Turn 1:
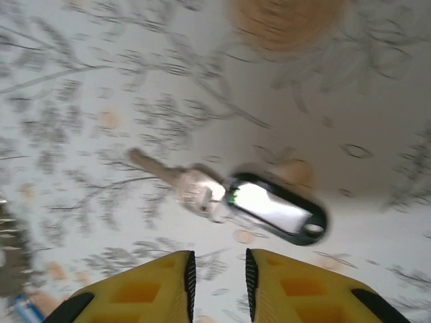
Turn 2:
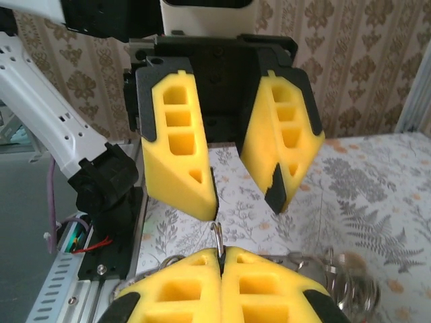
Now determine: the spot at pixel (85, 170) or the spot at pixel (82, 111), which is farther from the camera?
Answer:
spot at pixel (82, 111)
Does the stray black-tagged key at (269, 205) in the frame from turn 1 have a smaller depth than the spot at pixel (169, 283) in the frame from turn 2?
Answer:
No.
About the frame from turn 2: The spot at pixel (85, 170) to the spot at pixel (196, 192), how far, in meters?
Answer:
0.299
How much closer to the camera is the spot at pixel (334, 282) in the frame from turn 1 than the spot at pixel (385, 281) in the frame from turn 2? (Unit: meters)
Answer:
0.297
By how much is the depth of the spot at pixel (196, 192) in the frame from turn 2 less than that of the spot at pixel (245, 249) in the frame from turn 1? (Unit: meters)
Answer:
0.031
